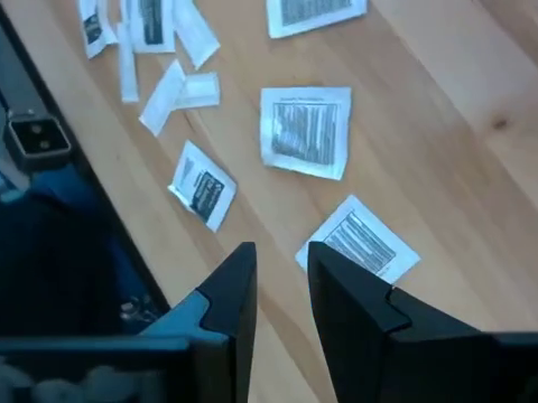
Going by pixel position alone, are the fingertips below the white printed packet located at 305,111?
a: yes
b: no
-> a: yes
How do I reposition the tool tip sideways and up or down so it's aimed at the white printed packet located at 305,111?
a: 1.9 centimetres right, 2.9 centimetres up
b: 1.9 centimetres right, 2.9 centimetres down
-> a: 1.9 centimetres right, 2.9 centimetres up
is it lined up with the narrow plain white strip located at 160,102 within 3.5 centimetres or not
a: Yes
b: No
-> b: No
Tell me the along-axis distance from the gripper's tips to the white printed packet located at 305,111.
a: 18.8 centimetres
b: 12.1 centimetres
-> b: 12.1 centimetres
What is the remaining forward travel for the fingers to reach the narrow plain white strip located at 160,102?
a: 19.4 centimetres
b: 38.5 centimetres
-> a: 19.4 centimetres
